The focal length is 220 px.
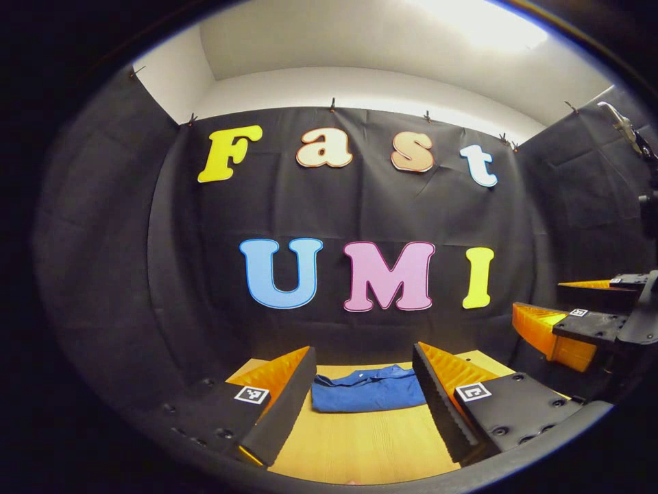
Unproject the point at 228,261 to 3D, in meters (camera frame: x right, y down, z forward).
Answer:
(-0.444, 0.065, 0.893)

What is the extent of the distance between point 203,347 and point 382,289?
881mm

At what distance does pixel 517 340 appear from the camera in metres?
0.746

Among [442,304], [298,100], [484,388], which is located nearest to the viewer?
[484,388]

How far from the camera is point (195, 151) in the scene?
95.8cm

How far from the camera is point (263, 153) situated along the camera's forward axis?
3.097 ft

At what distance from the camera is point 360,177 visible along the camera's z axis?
90.0 centimetres

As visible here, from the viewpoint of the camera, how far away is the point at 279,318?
883mm

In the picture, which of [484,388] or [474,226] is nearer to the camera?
[484,388]

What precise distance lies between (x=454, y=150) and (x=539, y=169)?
0.606m

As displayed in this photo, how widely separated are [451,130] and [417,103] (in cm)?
31.6

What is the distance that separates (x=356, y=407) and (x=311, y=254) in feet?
2.161

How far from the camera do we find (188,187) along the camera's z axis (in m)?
0.913

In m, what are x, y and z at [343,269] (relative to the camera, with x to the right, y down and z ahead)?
(0.058, 0.104, 0.866)

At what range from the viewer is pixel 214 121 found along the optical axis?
1003 mm

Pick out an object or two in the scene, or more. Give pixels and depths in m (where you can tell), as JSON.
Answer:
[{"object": "black cloth wall", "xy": [368, 219], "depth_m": 0.872}, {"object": "pale wooden tabletop", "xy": [361, 446]}, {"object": "blue fabric garment", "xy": [368, 390], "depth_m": 0.626}]

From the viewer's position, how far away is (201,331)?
32.72 inches

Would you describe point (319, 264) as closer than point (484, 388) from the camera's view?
No
